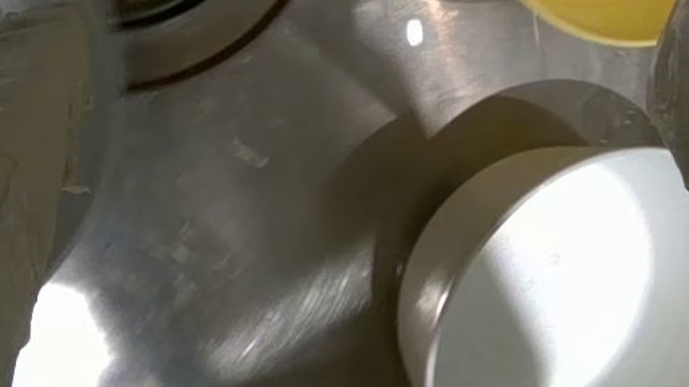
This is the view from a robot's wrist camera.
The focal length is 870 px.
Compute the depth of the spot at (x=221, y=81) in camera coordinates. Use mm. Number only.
236
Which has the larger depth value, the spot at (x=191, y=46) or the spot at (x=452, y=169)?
spot at (x=452, y=169)
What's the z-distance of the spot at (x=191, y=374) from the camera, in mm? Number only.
254
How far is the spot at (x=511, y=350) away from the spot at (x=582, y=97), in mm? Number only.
83
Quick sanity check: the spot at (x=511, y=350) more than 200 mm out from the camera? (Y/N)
Y
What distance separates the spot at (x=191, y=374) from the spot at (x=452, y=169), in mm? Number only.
98
